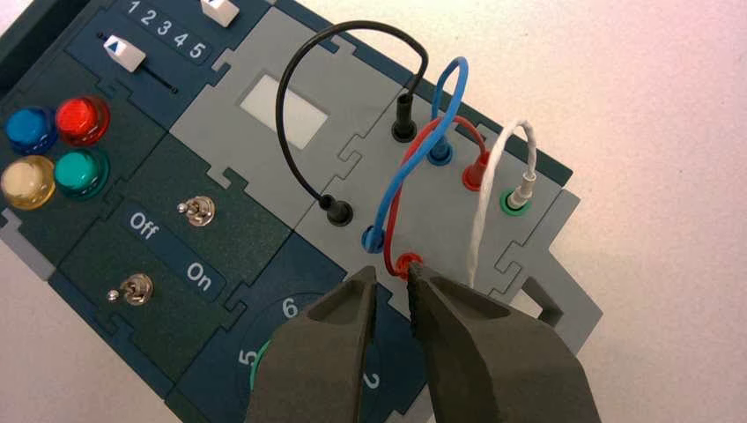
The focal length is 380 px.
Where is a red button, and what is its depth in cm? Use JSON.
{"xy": [81, 119], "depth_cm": 21.7}
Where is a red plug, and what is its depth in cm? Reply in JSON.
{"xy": [473, 172], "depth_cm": 18.5}
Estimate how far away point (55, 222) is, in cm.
21.6
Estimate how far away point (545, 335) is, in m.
0.079
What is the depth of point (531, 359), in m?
0.072
